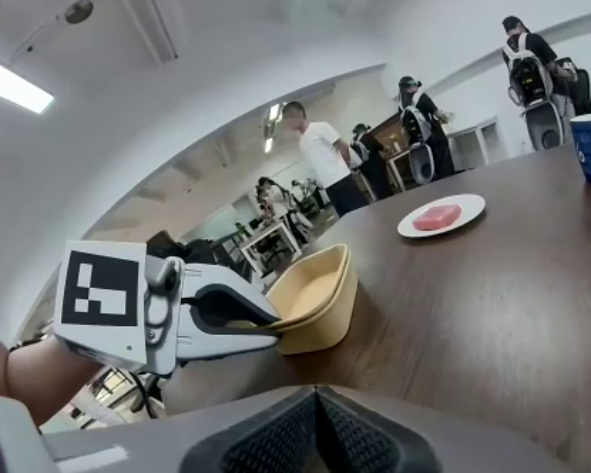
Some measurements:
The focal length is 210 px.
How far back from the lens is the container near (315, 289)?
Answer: It's 33.3 centimeters away.
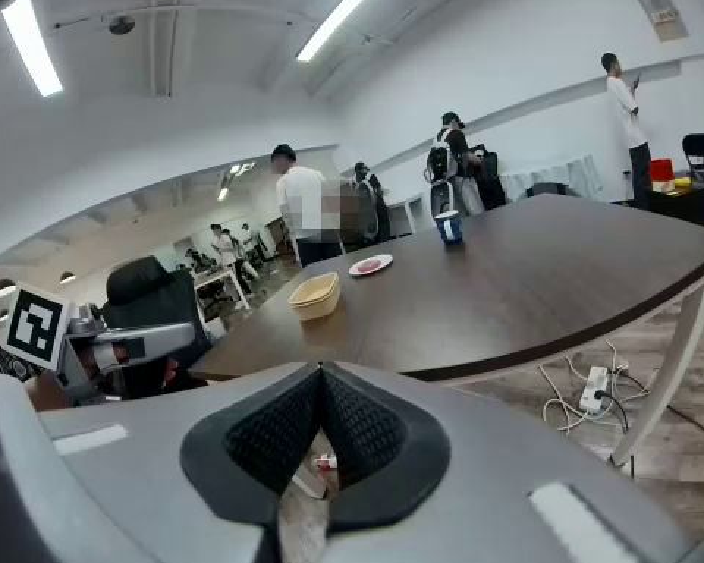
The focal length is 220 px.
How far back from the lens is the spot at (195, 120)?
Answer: It's 201.3 centimeters away.
